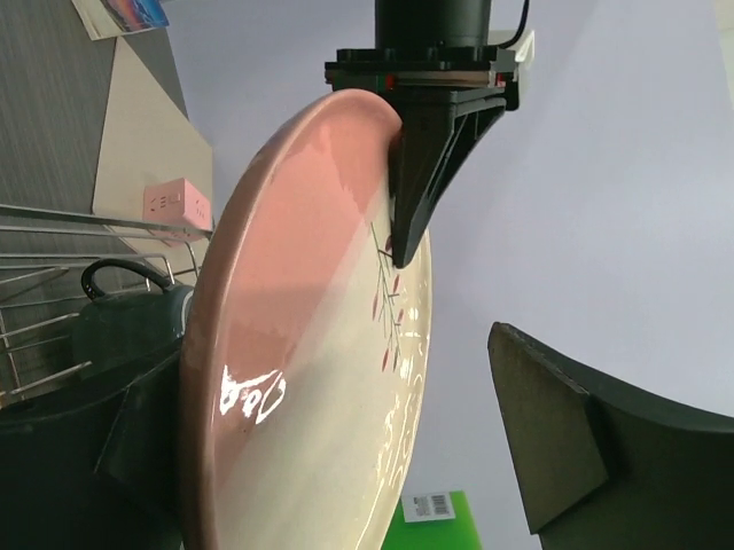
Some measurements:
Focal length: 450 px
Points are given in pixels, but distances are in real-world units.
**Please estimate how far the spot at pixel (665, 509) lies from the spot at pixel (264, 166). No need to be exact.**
approx. 4 inches

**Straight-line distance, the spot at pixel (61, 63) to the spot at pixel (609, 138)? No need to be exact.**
approx. 32 inches

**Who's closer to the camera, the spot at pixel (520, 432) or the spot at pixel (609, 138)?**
the spot at pixel (520, 432)

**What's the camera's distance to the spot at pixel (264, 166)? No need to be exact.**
approx. 4 inches

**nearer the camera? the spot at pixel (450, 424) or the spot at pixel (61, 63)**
the spot at pixel (61, 63)

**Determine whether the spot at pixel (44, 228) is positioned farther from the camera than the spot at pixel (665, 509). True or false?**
true

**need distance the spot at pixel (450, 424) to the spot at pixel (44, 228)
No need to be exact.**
approx. 27 inches

